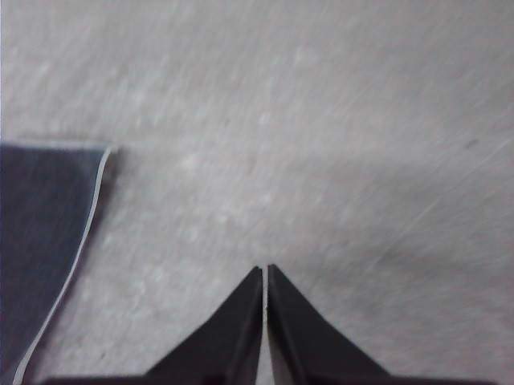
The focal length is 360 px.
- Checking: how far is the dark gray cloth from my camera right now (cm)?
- around 38.0cm
